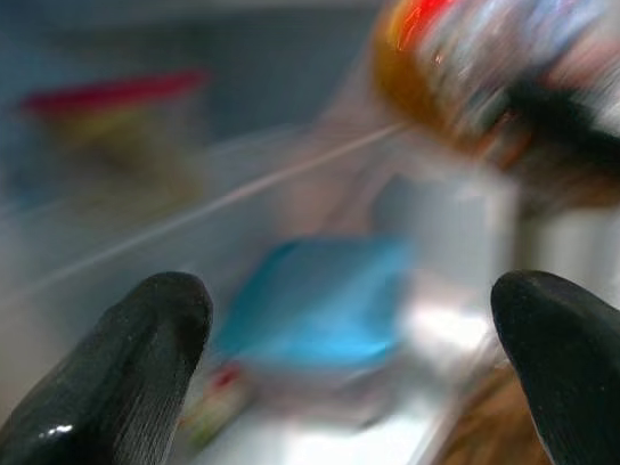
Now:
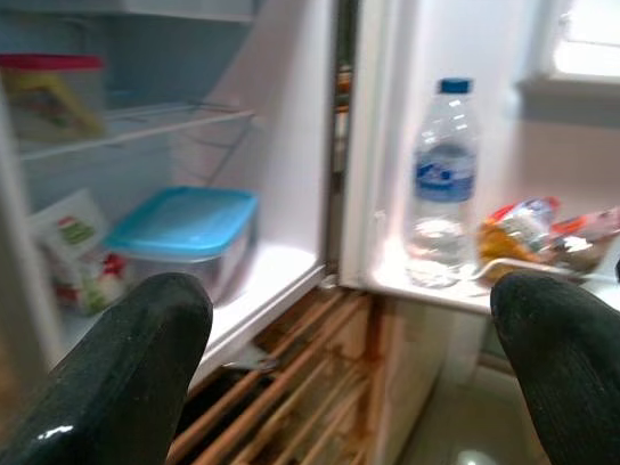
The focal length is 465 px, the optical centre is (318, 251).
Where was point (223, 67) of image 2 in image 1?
[346, 78]
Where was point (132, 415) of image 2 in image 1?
on the gripper
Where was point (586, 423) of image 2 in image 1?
on the gripper
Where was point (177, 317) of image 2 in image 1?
on the gripper
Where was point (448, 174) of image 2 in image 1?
out of view
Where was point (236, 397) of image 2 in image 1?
out of view
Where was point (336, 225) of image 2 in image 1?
hidden
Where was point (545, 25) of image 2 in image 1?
out of view
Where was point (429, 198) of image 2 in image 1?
out of view
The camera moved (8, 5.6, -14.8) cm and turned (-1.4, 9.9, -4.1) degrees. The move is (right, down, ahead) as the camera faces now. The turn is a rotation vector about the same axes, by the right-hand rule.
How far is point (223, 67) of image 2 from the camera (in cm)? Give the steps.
Match in image 1: (346, 78)
Lens distortion: small
Without the rotation = (346, 78) rotated by (1.4, -9.9, 4.1) degrees = (278, 64)
Disparity in x = 278 - 223 = 55 px
Pixels from centre = 278 - 318 = -40 px
Depth = (focal length * move right - pixels from centre * move ahead) / disparity = (465 * 8 - (-40) * (-14.8)) / 55 = (3720 - 592) / 55 = 3128 / 55 = 56.9 cm
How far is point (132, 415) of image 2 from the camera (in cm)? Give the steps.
Match in image 1: it moves with the camera, so can't triangulate
Estimated depth ~ 6.6 cm
